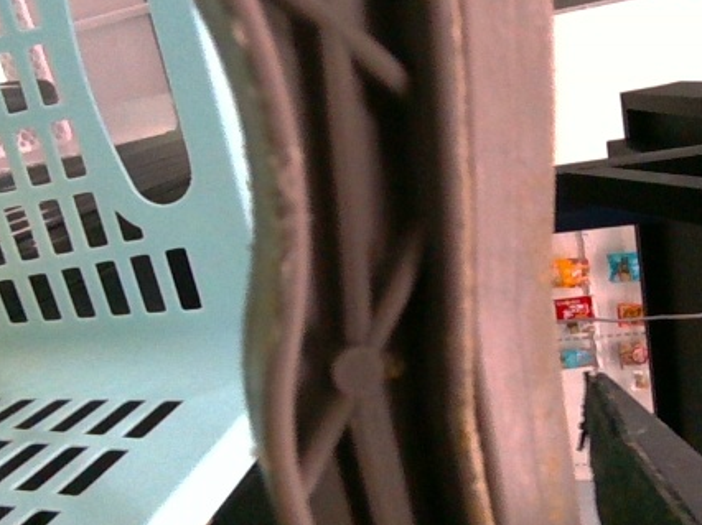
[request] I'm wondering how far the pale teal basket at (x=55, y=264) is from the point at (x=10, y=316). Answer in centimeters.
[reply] Between the point at (x=10, y=316) and the pale teal basket at (x=55, y=264), the distance is 4.1 centimetres.
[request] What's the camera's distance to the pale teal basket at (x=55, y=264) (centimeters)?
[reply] The image puts the pale teal basket at (x=55, y=264) at a depth of 28.1 centimetres.
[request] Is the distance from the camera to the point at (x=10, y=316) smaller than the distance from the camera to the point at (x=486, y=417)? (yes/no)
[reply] No.
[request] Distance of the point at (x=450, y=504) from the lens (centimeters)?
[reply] In this image, the depth of the point at (x=450, y=504) is roughly 7.1 centimetres.
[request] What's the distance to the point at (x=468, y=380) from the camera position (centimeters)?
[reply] Judging by eye, the point at (x=468, y=380) is 7.0 centimetres from the camera.
